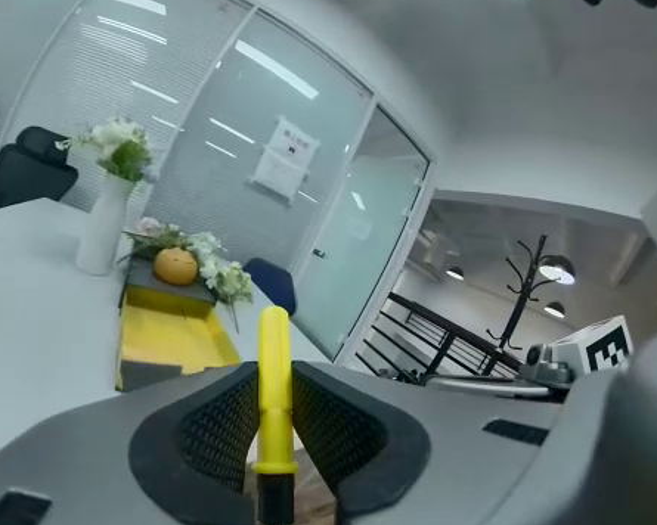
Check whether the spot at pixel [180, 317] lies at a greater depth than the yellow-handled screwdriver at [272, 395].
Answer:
Yes.
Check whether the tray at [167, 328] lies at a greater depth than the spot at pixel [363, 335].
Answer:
No.
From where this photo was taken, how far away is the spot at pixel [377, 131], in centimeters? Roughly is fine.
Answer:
Around 188 cm.
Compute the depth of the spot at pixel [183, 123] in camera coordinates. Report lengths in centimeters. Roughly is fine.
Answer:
Around 96 cm.
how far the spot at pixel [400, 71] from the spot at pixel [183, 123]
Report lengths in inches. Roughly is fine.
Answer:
Around 76 in.
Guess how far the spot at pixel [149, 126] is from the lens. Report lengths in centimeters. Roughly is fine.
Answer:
Around 85 cm.
